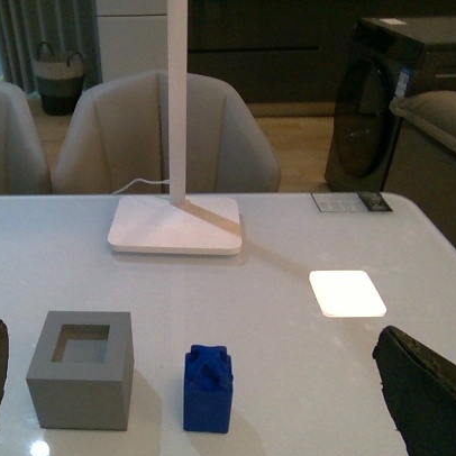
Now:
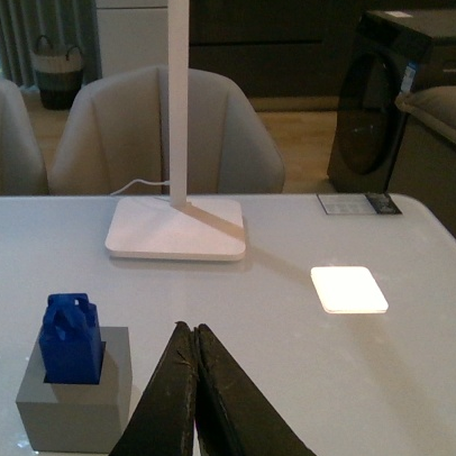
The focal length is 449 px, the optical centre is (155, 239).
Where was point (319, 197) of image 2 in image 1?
[313, 195]
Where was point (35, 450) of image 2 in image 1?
[43, 428]
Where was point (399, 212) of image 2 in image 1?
[389, 210]
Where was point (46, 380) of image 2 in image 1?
[54, 359]
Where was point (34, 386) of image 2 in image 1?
[42, 366]
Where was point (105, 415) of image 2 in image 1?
[109, 391]
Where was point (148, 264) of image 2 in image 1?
[149, 259]
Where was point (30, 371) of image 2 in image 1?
[38, 354]
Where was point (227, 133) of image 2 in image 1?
[224, 135]
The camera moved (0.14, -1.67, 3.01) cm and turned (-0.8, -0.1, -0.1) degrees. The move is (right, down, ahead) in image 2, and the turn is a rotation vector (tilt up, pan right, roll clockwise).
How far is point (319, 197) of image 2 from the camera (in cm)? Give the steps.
Match in image 1: (313, 195)
Lens distortion: small
Corrected for the turn = (313, 195) rotated by (0.8, 0.1, 0.1) degrees = (314, 189)
Parallax in y = 189 - 197 = -8 px, too small to triangulate
Estimated depth ≈ 85.6 cm
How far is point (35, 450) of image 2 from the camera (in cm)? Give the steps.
Match in image 1: (43, 428)
Lens distortion: small
Corrected for the turn = (43, 428) rotated by (0.8, 0.1, 0.1) degrees = (44, 420)
Parallax in y = 420 - 450 = -30 px
Pixels from centre = 420 - 239 = 181 px
Depth = (focal length * move down - pixels from centre * move ahead) / parallax = (449 * (-1.67) - 181 * 3.01) / (-30) = (-749.83 - 544.81) / (-30) = -1294.64 / (-30) = 43.2 cm
